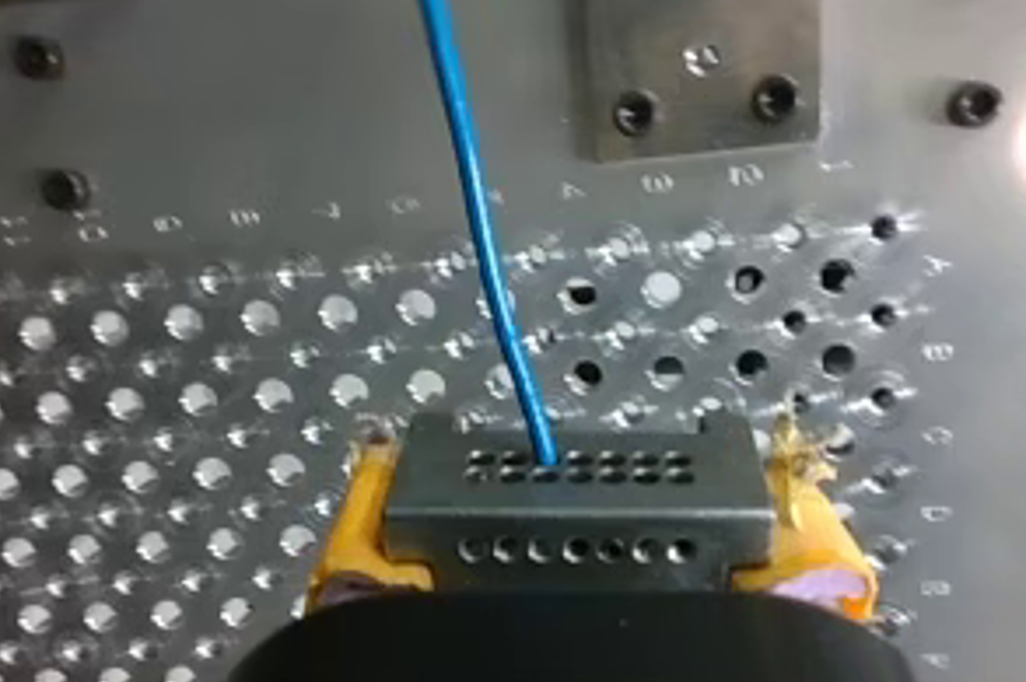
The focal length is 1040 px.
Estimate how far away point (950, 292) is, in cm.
24.2
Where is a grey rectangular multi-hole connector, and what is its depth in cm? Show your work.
Position in the image: (646, 515)
Opposite edges: (390, 503), (768, 503)
Size in pixels = 768 - 390 = 378 px
Real size: about 4.2 cm
Distance from the camera = focal length * real size / size in pixels = 1040 * 4.2 / 378 = 11.6 cm
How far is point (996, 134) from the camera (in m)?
0.232
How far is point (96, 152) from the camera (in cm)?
25.7
